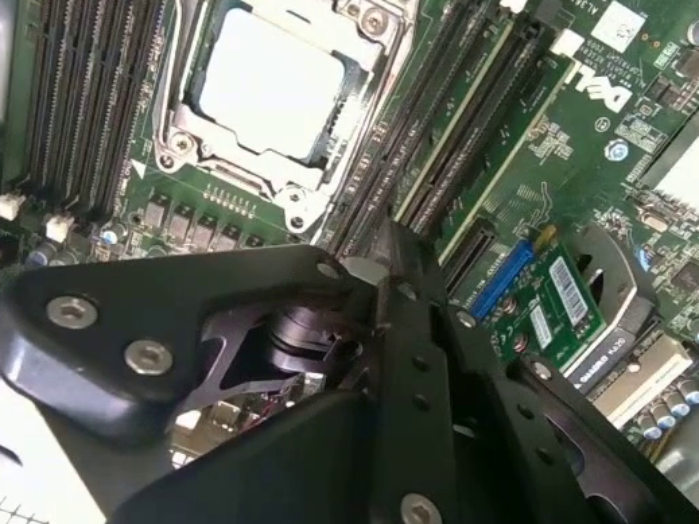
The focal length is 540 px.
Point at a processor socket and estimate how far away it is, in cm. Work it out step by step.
Location: (280, 78)
Opposite edges: (192, 27), (376, 114)
Apparent size = √((376 − 192)² + (114 − 27)²) = 204 px
True size ≈ 6.8 cm
Distance from the camera = focal length × true size / apparent size = 540 × 6.8 / 204 = 18.0 cm
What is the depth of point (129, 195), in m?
0.219
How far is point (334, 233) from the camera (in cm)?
22.0
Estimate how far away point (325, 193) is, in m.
0.209
